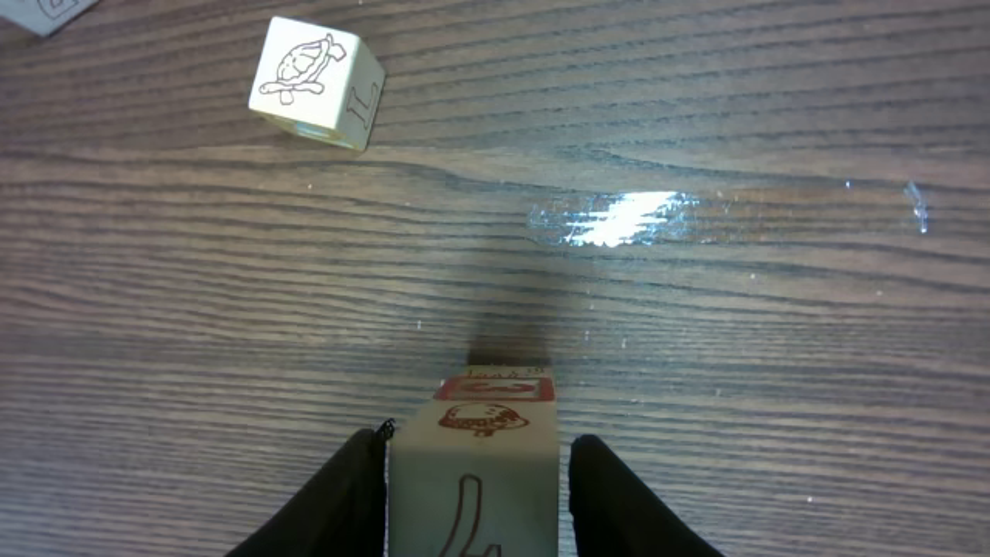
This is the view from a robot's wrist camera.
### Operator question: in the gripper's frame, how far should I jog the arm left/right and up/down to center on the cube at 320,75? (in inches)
2.1 inches left, then 2.5 inches up

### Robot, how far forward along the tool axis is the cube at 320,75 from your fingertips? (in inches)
roughly 3.7 inches

